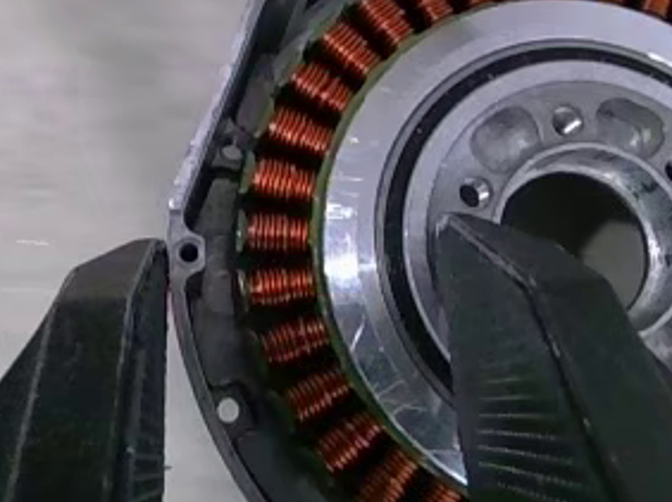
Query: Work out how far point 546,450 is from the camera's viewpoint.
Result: 0.073 meters
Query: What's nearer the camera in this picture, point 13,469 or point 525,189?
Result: Point 13,469
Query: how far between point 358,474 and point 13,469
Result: 0.049 meters
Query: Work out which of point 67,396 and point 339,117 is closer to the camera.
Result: Point 67,396
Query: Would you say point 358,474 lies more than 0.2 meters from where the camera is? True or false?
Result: False
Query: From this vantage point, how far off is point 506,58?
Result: 0.109 meters
